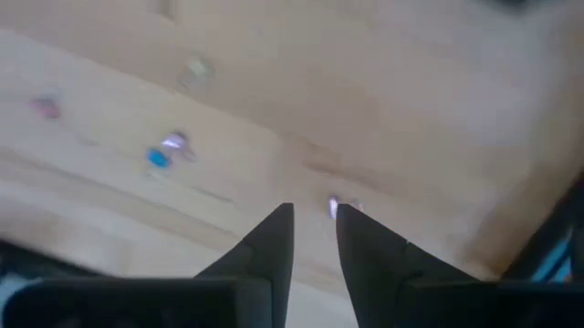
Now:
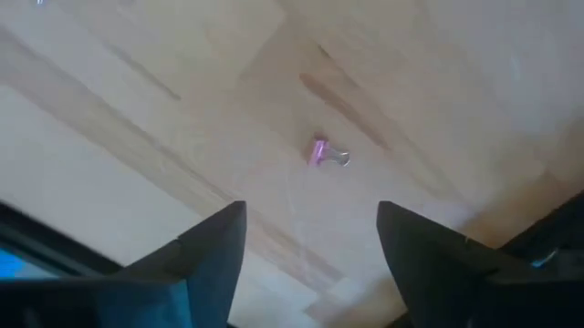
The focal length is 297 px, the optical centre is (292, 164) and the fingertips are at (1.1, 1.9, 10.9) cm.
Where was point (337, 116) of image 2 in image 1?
[338, 179]
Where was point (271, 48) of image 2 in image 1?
[281, 155]
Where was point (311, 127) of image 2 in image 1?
[323, 191]
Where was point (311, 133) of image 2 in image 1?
[325, 195]
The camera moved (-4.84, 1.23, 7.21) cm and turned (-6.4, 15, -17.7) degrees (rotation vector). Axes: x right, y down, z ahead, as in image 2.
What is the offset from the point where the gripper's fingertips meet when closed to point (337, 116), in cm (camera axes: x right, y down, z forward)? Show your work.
Match in image 1: (338, 179)
Lens distortion: small
Without the rotation = (338, 179) rotated by (6.4, -15, 17.7) degrees = (259, 147)
Parallax in x = 259 - 337 = -78 px
Pixels from centre = 259 - 292 = -33 px
Depth = (focal length * move right - pixels from centre * move ahead) / parallax = (297 * (-4.84) - (-33) * 7.21) / (-78) = (-1437.48 - (-237.93)) / (-78) = -1199.55 / (-78) = 15.4 cm
Right of the camera = (x - centre x) * depth / focal length = (337 - 292) * 15.4 / 297 = 2.3 cm
Down from the camera = (y - centre y) * depth / focal length = (116 - 164) * 15.4 / 297 = -2.5 cm
From the fingertips = (right, down, depth) - fingertips = (2.3, -2.5, 15.4) - (1.1, 1.9, 10.9) = (1.2, -4.4, 4.5) cm
Between the fingers? no
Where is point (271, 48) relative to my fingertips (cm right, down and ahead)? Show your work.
Match in image 1: (281, 155)
Lens distortion: small
Without the rotation = (281, 155) rotated by (6.4, -15, 17.7) degrees = (210, 105)
Parallax in x = 210 - 271 = -61 px
Pixels from centre = 210 - 292 = -82 px
Depth = (focal length * move right - pixels from centre * move ahead) / parallax = (297 * (-4.84) - (-82) * 7.21) / (-61) = (-1437.48 - (-591.22)) / (-61) = -846.26 / (-61) = 13.9 cm
Right of the camera = (x - centre x) * depth / focal length = (271 - 292) * 13.9 / 297 = -1.0 cm
Down from the camera = (y - centre y) * depth / focal length = (48 - 164) * 13.9 / 297 = -5.4 cm
From the fingertips = (right, down, depth) - fingertips = (-1.0, -5.4, 13.9) - (1.1, 1.9, 10.9) = (-2.1, -7.3, 3.0) cm
Between the fingers? no
